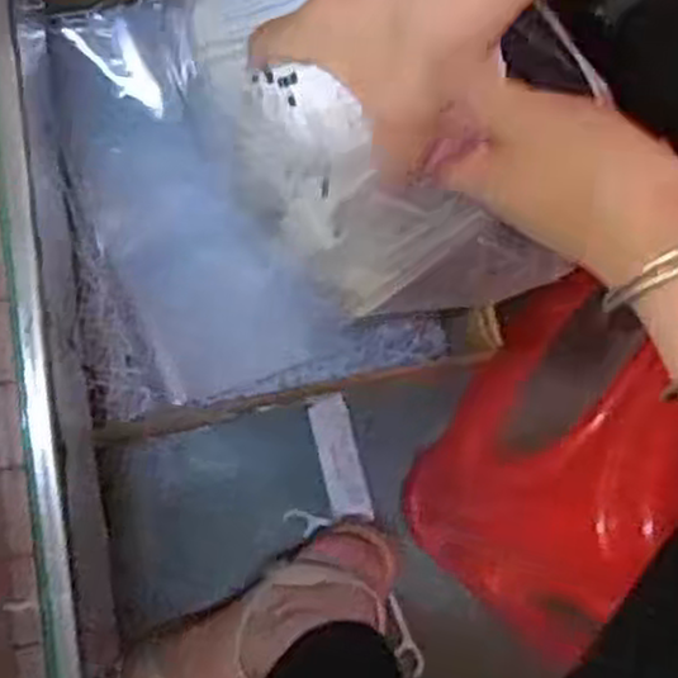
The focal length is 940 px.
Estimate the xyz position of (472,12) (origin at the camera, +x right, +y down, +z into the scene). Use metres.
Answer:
(0.049, -0.121, 0.348)

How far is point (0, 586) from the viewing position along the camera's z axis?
407 mm

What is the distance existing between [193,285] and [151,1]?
0.219 metres

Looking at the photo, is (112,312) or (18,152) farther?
(112,312)

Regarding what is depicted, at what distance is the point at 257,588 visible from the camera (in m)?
0.629

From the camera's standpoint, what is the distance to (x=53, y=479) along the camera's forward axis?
434mm

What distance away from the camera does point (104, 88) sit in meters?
0.690

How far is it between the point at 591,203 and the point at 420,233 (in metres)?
0.179

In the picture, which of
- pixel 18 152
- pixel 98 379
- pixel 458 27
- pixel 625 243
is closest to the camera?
pixel 625 243

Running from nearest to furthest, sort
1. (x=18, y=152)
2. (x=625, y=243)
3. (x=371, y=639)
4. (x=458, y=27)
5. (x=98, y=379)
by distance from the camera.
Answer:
(x=625, y=243) → (x=458, y=27) → (x=18, y=152) → (x=371, y=639) → (x=98, y=379)

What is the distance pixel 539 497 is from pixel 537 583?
0.180 feet

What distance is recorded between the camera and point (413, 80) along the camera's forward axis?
36.7 centimetres

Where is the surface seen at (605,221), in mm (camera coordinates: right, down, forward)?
(82, -38, 304)

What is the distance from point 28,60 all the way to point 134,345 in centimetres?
22.5

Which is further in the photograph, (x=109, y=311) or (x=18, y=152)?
(x=109, y=311)

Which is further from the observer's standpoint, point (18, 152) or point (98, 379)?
point (98, 379)

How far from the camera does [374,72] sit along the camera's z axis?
37.3cm

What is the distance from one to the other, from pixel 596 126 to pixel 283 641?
1.277 ft

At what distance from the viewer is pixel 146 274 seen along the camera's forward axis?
27.00 inches

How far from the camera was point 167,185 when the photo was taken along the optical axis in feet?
2.331

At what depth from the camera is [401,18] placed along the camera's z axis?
359mm

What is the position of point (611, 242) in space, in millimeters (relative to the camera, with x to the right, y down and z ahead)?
(83, -31, 304)
